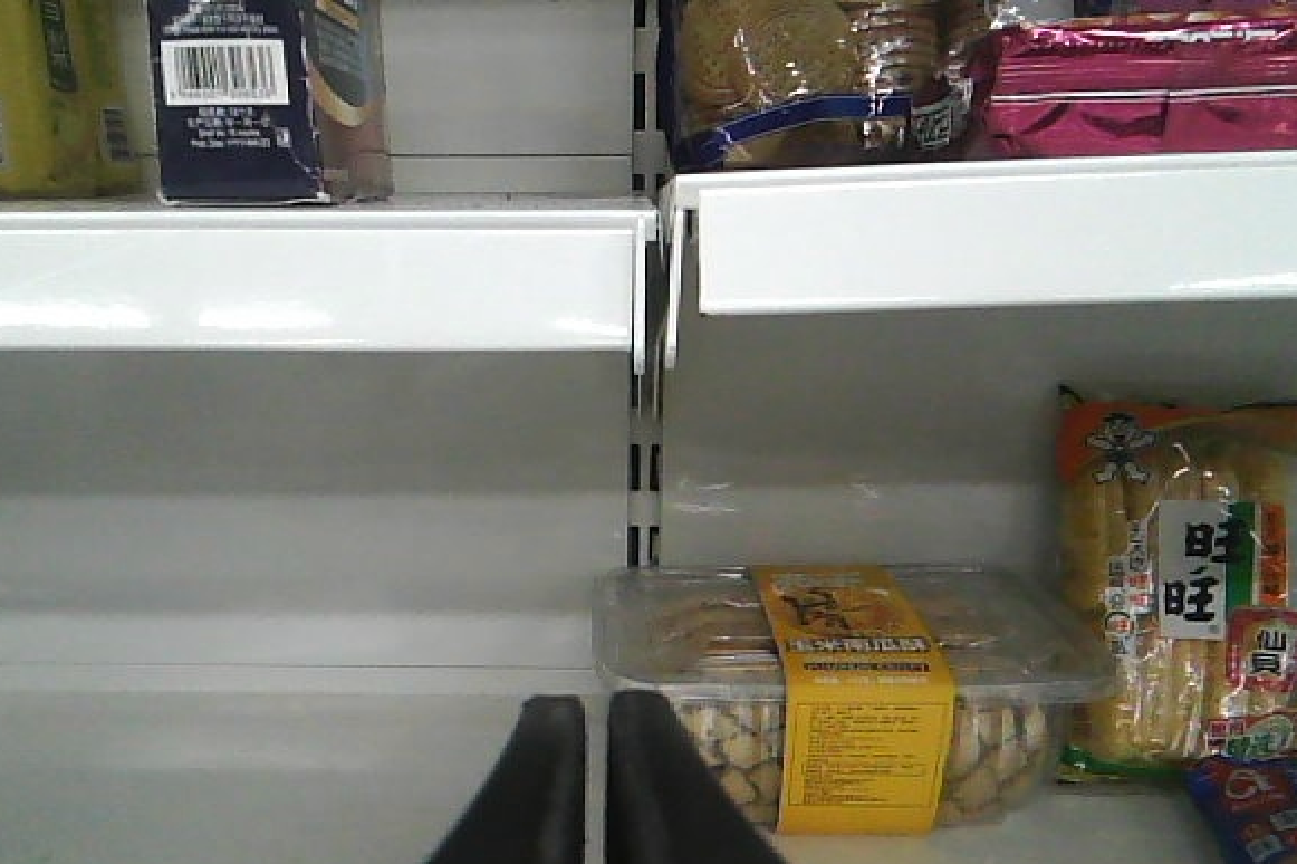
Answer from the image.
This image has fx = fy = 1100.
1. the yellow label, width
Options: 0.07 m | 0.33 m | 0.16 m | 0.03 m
0.07 m
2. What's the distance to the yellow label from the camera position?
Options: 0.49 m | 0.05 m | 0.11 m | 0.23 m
0.49 m
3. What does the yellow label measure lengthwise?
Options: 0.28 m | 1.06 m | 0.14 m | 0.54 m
0.14 m
